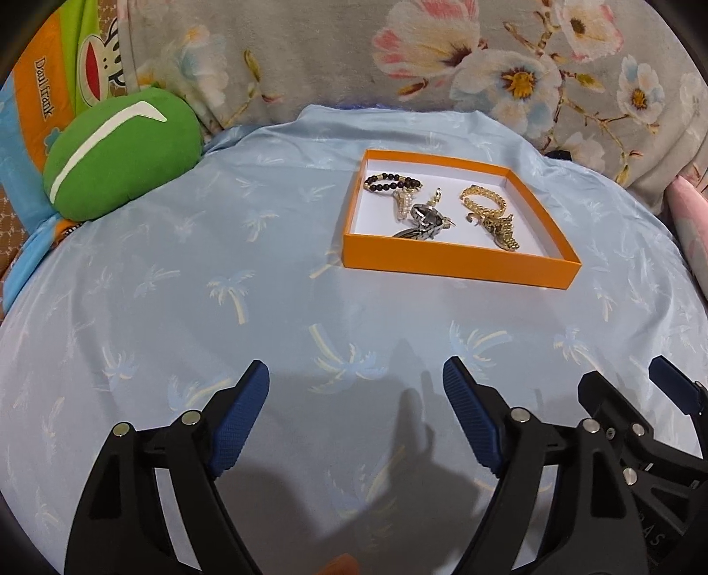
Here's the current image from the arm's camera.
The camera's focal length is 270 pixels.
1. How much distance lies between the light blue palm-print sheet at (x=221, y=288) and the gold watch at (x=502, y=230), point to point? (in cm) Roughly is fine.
25
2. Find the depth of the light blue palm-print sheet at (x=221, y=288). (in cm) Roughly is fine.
19
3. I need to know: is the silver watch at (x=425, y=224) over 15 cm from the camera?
Yep
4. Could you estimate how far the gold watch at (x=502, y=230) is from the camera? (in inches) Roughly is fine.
9
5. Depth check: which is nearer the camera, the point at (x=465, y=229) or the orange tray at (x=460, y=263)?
orange tray at (x=460, y=263)
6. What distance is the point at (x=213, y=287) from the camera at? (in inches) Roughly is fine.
8
